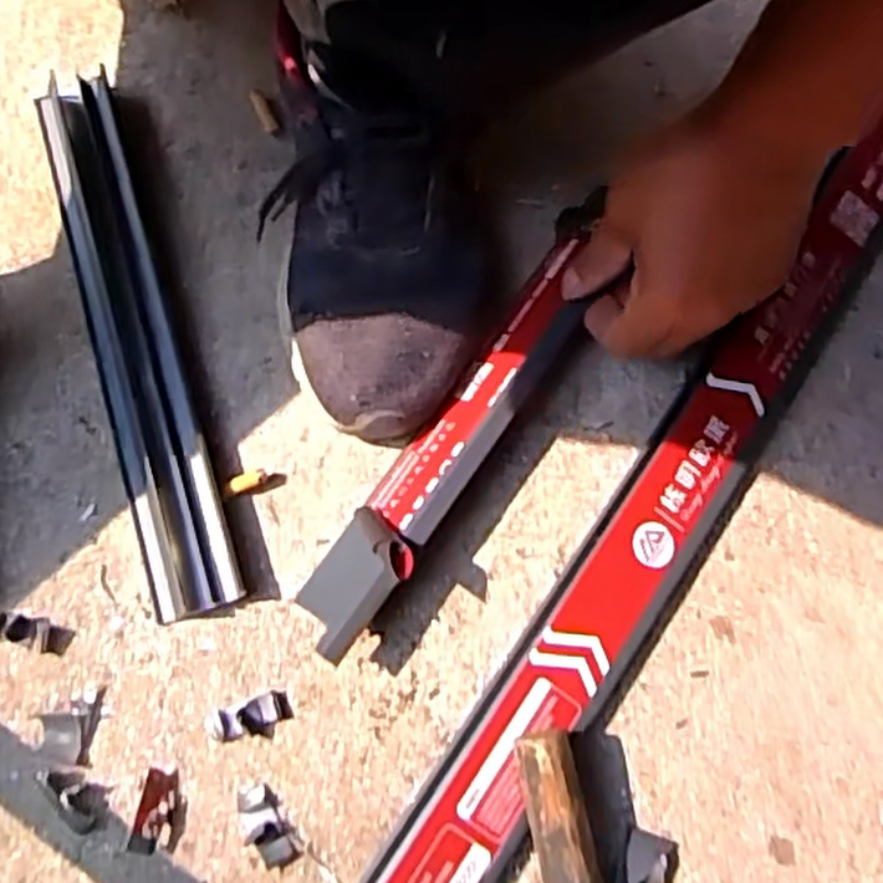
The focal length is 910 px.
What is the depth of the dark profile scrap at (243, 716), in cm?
44.2
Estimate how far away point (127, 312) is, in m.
0.492
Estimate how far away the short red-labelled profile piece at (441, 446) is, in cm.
46.6
